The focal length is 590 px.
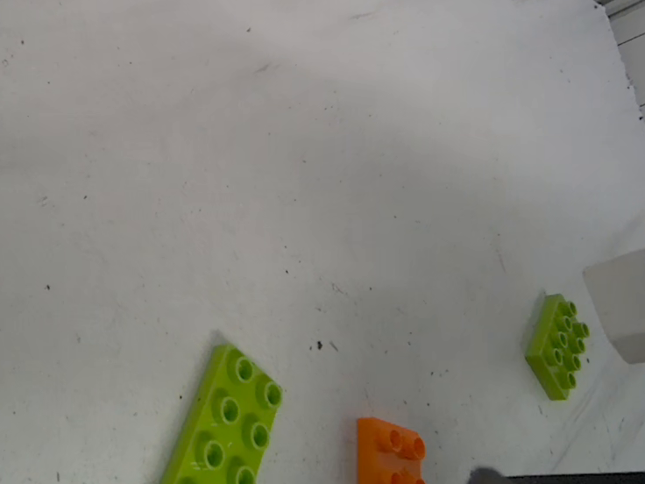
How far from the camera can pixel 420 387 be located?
34.4 cm

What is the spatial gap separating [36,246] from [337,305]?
0.159 meters

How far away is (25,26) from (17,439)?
14.4 centimetres

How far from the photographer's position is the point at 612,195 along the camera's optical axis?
639 millimetres

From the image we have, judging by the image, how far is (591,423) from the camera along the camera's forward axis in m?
0.478

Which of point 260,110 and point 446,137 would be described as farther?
point 446,137

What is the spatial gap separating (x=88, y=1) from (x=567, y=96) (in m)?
0.513

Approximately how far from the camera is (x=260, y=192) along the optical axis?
0.947 feet

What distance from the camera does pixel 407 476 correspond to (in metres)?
0.299

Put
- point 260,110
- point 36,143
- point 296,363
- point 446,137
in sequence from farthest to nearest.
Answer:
point 446,137, point 260,110, point 296,363, point 36,143

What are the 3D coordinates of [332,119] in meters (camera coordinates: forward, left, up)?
(0.347, -0.004, 0.066)

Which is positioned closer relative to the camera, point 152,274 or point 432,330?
point 152,274

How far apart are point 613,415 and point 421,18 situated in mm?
294

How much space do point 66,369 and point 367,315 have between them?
6.67 inches

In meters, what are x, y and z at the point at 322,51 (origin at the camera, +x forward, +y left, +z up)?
(0.357, 0.001, 0.107)

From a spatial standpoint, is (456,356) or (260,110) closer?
(260,110)

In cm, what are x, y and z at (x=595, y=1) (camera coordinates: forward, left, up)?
(78.1, -30.3, 26.9)

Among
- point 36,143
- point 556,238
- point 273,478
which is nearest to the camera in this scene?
point 36,143

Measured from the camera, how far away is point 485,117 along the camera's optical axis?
49.4cm

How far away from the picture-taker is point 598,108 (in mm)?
686

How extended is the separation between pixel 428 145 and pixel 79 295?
276 mm

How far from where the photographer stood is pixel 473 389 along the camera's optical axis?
38.2cm

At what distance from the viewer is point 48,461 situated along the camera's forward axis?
183mm
